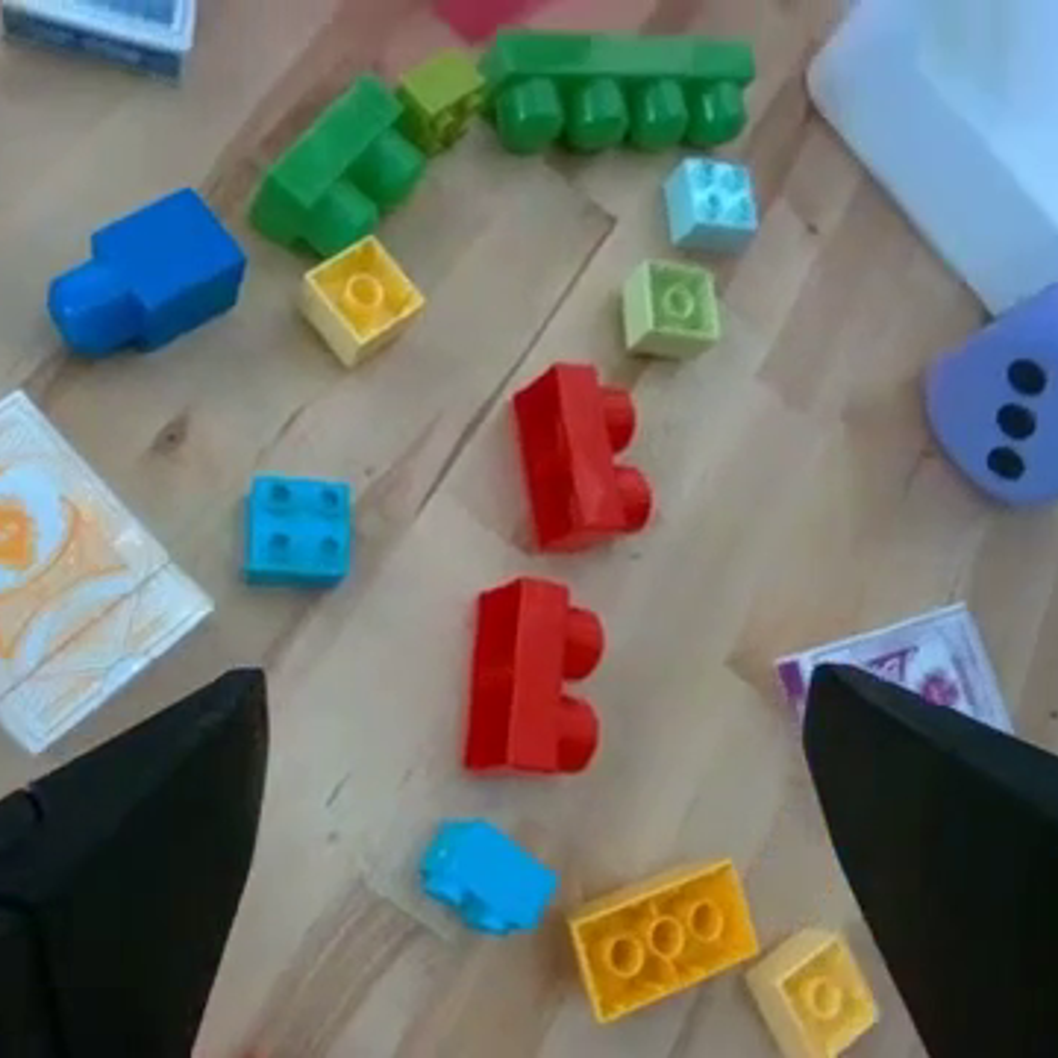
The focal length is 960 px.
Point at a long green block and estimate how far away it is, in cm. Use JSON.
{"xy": [348, 171], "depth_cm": 34.6}
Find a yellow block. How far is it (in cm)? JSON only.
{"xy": [362, 298], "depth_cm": 34.2}
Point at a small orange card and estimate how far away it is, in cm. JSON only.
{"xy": [22, 568], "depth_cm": 27.7}
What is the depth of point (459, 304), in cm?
37.4
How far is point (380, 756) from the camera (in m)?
0.32
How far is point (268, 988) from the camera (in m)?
0.29
